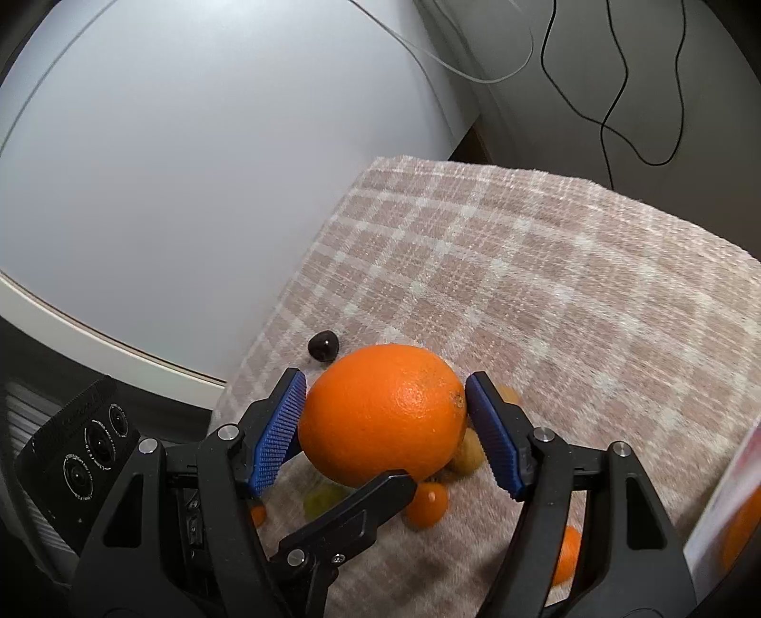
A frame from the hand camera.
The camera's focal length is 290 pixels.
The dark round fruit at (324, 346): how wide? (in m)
0.026 m
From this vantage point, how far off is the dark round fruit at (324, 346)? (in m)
0.223 m
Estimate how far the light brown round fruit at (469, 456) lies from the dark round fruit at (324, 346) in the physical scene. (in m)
0.135 m
